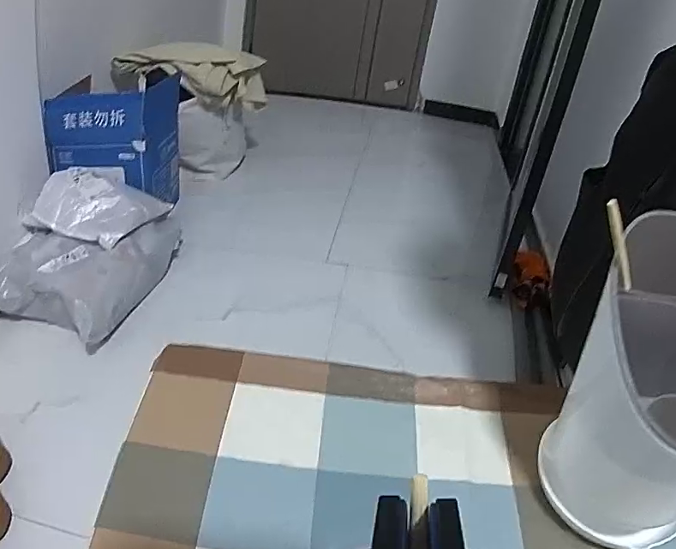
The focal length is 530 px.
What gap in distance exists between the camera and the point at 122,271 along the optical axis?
937 mm

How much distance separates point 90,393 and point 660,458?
2.754 ft

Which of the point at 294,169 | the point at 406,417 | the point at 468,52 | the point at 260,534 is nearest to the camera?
the point at 260,534

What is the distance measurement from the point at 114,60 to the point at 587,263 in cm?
133.7

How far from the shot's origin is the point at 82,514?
0.62m

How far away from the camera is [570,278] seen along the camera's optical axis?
60.3cm

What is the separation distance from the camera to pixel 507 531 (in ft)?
0.82

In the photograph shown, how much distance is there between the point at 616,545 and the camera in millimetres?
228

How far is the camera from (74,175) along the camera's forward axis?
1044 mm

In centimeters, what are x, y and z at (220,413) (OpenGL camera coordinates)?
(-7.2, -8.1, -30.6)

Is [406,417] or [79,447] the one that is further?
[79,447]

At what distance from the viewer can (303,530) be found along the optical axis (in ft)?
0.80

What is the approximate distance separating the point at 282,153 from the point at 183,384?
4.745 ft

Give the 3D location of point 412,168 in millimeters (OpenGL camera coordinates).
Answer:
(231, 348, -1679)

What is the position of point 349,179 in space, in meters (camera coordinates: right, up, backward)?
(0.028, 0.284, -1.557)

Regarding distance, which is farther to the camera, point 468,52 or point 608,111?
point 468,52

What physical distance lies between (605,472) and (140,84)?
146.2cm

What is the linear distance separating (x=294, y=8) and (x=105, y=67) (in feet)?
3.53

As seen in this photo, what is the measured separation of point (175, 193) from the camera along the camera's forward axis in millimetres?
1321

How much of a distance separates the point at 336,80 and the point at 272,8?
44.8 centimetres

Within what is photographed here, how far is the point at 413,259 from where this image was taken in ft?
3.98

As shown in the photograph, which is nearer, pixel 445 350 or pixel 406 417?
pixel 406 417

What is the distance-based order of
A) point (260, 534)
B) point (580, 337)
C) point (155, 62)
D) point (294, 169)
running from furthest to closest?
1. point (294, 169)
2. point (155, 62)
3. point (580, 337)
4. point (260, 534)
